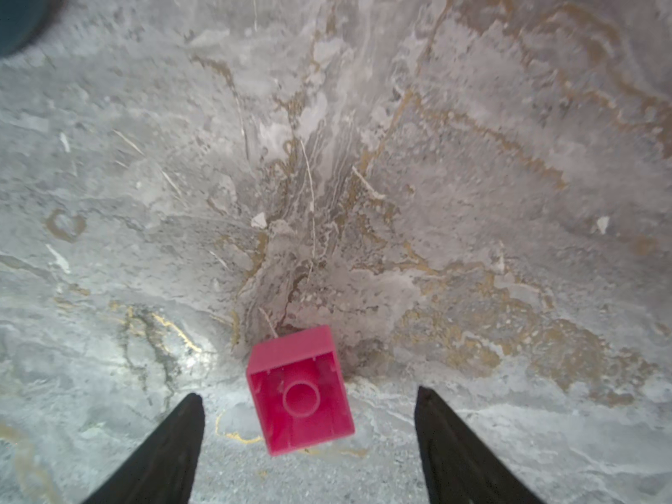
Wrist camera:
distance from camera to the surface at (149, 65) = 0.09 meters
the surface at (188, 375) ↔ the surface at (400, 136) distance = 0.13 meters
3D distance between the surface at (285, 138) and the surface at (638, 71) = 0.14 meters
